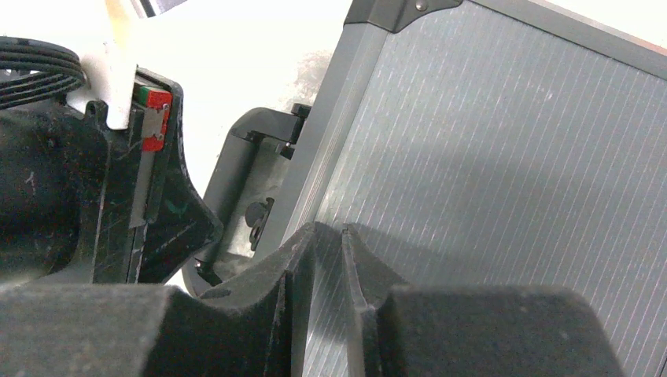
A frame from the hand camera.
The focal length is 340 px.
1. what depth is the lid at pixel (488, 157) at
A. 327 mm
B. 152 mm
B.
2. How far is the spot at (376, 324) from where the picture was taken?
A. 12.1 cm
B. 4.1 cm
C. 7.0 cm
B.
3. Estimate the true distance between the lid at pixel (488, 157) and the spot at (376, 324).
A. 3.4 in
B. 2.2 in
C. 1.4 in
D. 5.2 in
D.
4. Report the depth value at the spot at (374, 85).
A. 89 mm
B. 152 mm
B.
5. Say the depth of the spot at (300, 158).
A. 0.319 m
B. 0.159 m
B.
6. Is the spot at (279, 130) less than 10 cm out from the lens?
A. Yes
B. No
B.
